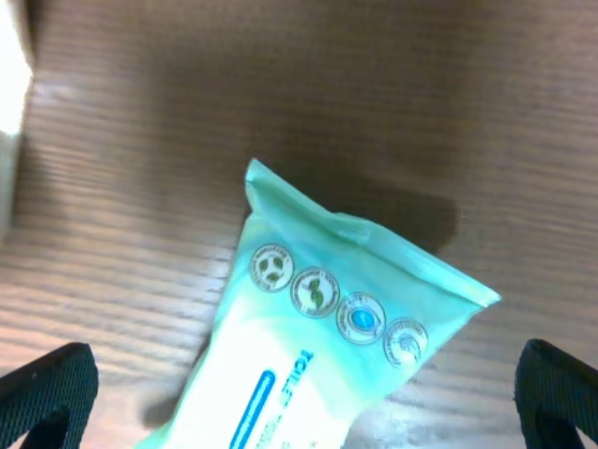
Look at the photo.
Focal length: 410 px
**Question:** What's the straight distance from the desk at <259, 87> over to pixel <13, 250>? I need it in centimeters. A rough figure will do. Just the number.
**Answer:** 12

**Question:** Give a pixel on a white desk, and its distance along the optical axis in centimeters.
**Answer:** white desk not visible

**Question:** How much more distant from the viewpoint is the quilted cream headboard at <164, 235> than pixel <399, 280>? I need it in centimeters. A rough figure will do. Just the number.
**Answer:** quilted cream headboard not found

